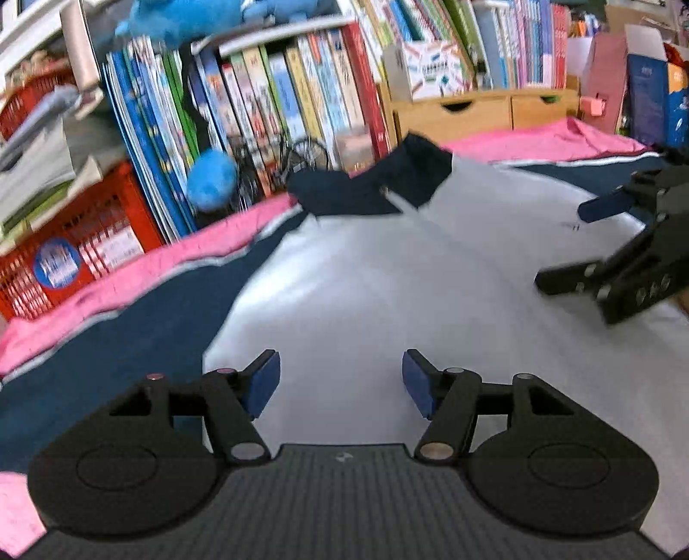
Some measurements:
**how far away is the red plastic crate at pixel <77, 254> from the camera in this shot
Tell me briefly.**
34 cm from the camera.

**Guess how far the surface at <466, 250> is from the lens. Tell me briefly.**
Roughly 23 cm from the viewpoint.

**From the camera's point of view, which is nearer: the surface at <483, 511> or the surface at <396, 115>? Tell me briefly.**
the surface at <483, 511>

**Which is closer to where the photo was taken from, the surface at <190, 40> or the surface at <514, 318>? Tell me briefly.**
The surface at <514, 318>, by the look of it.

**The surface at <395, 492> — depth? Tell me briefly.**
That's 5 cm.

